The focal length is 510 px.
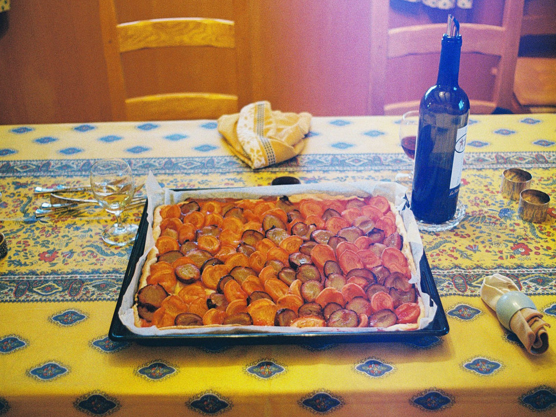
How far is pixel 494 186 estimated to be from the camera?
1.27 metres

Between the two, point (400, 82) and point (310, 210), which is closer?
point (310, 210)

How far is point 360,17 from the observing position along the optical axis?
9.88 feet

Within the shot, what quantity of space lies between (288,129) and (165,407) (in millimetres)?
892

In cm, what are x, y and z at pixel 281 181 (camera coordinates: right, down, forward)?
(1, -7, 123)

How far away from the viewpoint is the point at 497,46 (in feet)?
5.84

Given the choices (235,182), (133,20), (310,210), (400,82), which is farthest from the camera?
(400,82)

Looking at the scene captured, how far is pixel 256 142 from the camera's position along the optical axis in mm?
1387

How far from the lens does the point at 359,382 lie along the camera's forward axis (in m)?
0.76

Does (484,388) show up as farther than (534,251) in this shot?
No

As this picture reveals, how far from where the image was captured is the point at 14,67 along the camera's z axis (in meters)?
3.11

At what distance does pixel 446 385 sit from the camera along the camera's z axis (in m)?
0.75

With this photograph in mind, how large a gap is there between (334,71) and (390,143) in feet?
5.78

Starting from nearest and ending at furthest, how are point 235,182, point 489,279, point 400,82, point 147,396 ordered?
point 147,396 < point 489,279 < point 235,182 < point 400,82

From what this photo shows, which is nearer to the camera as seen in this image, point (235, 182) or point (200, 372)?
point (200, 372)

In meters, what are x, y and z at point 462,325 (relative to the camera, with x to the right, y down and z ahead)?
(0.31, 0.20, 0.87)

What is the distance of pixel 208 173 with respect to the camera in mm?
1358

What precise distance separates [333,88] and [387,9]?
1.43 m

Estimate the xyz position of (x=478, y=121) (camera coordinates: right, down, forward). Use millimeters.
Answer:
(632, -275, 1609)

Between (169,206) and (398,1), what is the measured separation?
9.43 ft

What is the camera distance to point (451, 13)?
11.0ft

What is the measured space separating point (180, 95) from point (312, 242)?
3.60ft

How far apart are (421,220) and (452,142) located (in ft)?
0.66
